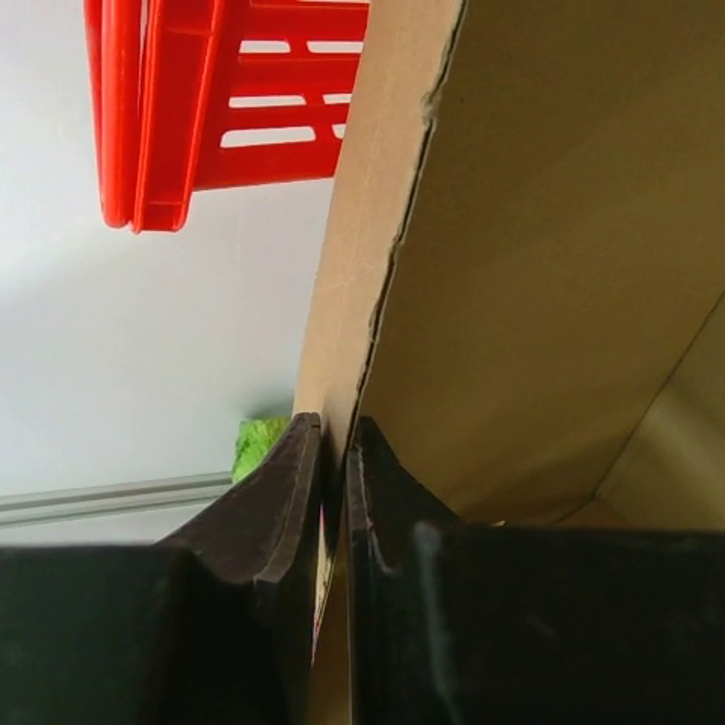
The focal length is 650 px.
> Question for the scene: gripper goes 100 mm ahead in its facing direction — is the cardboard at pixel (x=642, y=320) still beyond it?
no
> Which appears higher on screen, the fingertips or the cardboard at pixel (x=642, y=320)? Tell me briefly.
In the camera image, the cardboard at pixel (x=642, y=320) appears higher than the fingertips.
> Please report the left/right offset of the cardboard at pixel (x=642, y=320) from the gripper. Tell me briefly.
Taken left-right from the claw, the cardboard at pixel (x=642, y=320) is located 0.113 m right.
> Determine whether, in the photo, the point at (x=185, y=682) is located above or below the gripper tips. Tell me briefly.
The point at (x=185, y=682) appears below the gripper tips in the photo.
